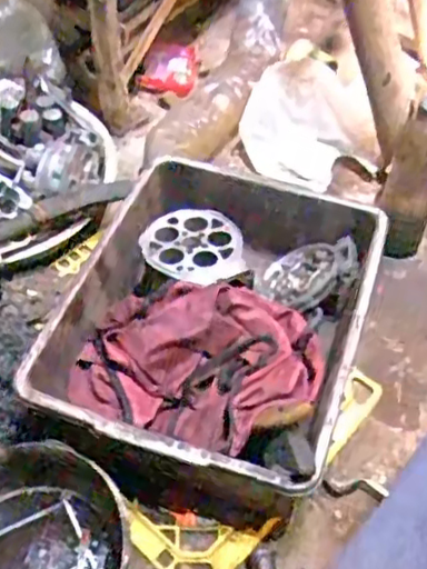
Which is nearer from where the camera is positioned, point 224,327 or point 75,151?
point 224,327

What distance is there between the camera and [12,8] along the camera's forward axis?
98.8 cm

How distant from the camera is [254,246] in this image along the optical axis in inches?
36.30

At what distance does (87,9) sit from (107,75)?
0.116 metres

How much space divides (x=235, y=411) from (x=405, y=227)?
0.534 meters

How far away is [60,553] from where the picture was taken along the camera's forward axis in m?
0.707

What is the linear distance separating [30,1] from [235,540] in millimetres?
752

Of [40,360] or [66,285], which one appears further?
[66,285]

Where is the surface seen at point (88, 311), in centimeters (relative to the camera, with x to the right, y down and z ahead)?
(-13.6, 2.9, 78.4)

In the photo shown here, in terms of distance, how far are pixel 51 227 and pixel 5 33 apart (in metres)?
0.325

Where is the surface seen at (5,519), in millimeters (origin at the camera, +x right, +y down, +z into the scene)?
(-202, 228, 709)

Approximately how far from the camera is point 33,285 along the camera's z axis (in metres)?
0.926

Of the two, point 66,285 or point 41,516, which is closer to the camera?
point 41,516

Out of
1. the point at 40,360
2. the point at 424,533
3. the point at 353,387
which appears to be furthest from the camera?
the point at 353,387

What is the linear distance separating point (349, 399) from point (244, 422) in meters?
0.215

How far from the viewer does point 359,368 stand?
34.15 inches

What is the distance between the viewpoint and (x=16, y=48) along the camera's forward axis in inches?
40.56

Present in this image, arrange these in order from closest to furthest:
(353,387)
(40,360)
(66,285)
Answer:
(40,360) → (353,387) → (66,285)

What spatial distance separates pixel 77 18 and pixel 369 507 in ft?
2.398

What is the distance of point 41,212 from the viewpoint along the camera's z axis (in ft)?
2.875

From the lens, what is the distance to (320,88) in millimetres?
1052

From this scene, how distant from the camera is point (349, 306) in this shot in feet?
2.704

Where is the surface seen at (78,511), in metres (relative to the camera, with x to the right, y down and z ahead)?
(-0.135, 0.226, 0.731)
